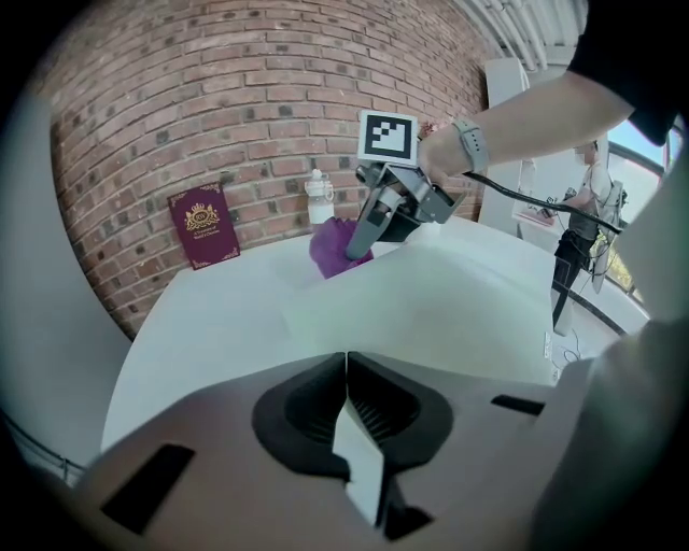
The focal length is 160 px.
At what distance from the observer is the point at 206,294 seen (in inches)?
11.50

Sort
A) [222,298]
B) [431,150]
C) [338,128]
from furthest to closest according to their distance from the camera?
[338,128] > [222,298] > [431,150]

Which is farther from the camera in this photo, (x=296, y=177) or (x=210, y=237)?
(x=296, y=177)

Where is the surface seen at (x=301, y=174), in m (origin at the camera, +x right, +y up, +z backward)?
(-0.136, 0.319, -0.466)

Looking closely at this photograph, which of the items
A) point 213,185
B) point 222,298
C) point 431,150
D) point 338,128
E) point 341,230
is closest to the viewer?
point 431,150

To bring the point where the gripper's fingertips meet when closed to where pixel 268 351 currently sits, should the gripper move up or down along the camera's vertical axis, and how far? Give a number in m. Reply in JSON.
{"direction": "down", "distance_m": 0.047}

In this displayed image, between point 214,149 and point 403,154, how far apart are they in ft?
1.66

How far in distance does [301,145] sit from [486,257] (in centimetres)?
62.9

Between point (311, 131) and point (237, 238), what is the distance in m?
0.41

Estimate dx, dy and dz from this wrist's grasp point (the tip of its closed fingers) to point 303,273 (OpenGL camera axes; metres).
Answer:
(-0.096, 0.053, -0.229)

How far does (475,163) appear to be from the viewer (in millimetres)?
142

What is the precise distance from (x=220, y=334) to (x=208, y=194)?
0.37 m

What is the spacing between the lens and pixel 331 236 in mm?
234

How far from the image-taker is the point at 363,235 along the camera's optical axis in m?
0.20

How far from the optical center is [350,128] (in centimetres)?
45.1

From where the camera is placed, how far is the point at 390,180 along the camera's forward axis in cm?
17.1

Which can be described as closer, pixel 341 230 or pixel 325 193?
pixel 341 230

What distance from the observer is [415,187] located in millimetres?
158

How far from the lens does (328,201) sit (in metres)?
0.47

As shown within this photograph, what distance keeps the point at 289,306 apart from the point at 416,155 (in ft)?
0.89

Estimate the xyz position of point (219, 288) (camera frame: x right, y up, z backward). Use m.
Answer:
(-0.278, -0.034, -0.308)

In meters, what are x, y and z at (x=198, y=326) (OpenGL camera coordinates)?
(-0.250, -0.091, -0.216)

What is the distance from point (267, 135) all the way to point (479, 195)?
148.8 centimetres

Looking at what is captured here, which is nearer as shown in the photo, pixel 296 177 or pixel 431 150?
pixel 431 150

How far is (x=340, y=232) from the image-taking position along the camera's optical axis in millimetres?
232

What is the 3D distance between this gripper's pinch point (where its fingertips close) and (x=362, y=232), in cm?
13.9

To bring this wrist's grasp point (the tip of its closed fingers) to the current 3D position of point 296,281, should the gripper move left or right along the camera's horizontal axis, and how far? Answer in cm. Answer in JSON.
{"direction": "left", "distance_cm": 10.3}
